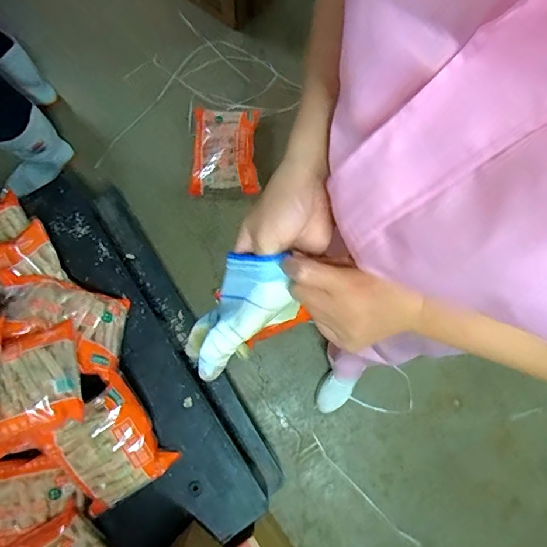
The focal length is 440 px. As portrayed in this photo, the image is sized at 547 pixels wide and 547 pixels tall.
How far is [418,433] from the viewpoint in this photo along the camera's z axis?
4.573ft

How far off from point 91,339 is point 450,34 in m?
0.964

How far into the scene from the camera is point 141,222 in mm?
1394

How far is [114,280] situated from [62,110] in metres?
0.817

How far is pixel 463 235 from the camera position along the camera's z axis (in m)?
0.230

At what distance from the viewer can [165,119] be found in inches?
60.75

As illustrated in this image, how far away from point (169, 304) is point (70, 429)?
0.449 meters

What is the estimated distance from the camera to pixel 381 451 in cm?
137.6

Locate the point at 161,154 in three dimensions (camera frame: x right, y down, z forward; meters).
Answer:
(-0.384, -0.406, 1.519)

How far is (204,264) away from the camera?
1410 mm

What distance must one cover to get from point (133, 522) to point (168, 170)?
104.1 cm

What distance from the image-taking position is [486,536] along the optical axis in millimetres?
1291

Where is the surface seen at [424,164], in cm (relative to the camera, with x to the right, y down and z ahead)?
(8.8, -6.4, 26.0)

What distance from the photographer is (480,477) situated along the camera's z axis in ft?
4.398

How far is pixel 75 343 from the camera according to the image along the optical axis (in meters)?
0.966

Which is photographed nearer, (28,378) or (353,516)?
(28,378)

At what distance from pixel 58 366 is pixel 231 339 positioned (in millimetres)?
642

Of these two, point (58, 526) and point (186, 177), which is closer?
point (58, 526)

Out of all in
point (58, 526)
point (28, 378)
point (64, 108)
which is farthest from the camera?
point (64, 108)

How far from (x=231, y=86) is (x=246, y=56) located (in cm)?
12.5

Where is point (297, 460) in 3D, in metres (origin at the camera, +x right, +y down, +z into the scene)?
(0.072, 0.571, 1.356)

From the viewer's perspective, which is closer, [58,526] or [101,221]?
[58,526]

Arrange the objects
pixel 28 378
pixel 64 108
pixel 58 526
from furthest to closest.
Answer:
pixel 64 108 > pixel 58 526 > pixel 28 378
